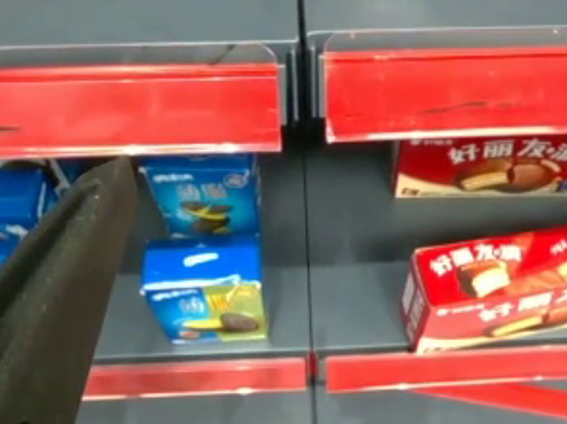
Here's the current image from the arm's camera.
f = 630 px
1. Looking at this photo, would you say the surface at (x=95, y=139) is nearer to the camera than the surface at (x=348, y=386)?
Yep
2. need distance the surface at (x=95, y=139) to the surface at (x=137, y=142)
0.021 m
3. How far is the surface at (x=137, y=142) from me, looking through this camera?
0.307 m
